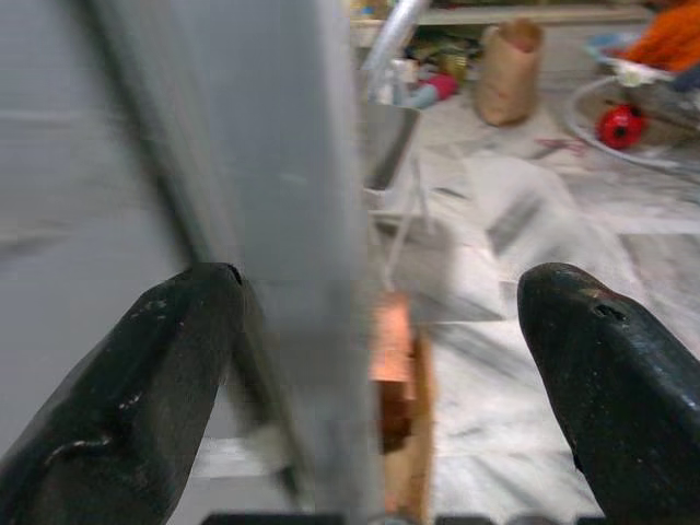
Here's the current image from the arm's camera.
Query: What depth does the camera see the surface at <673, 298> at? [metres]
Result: The surface at <673, 298> sits about 1.050 meters away.
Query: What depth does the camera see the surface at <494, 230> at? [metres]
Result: It's 1.254 meters away.
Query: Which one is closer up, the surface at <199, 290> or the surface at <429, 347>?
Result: Closer: the surface at <199, 290>
